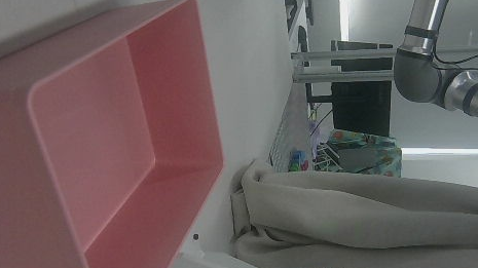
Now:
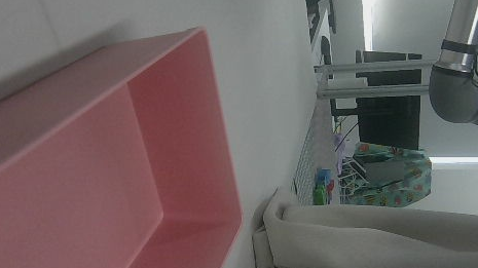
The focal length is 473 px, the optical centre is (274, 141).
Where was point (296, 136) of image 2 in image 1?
[272, 114]
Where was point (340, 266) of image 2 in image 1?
[309, 222]
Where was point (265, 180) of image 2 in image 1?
[243, 149]
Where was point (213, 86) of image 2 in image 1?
[201, 46]
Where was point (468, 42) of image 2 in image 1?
[428, 28]
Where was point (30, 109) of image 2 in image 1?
[64, 45]
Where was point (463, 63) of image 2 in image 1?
[423, 46]
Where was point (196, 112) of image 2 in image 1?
[187, 68]
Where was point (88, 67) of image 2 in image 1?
[102, 21]
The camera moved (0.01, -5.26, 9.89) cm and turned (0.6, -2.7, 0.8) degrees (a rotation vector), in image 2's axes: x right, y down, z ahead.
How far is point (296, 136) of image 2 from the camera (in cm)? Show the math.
In image 1: (272, 114)
Lens distortion: small
With the camera's turn undone = (272, 114) rotated by (-0.6, 2.7, -0.8) degrees = (294, 119)
Parallax in y = 119 - 136 = -17 px
Pixels from centre = 119 - 141 = -22 px
Depth = (focal length * move down - pixels from centre * move ahead) / parallax = (473 * (-5.26) - (-22) * 9.89) / (-17) = (-2487.98 - (-217.58)) / (-17) = -2270.4 / (-17) = 133.6 cm
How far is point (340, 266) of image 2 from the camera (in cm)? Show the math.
In image 1: (309, 222)
Lens distortion: small
With the camera's turn undone = (309, 222) rotated by (-0.6, 2.7, -0.8) degrees = (333, 227)
Parallax in y = 227 - 266 = -39 px
Pixels from centre = 227 - 141 = 86 px
Depth = (focal length * move down - pixels from centre * move ahead) / parallax = (473 * (-5.26) - 86 * 9.89) / (-39) = (-2487.98 - 850.54) / (-39) = -3338.52 / (-39) = 85.6 cm
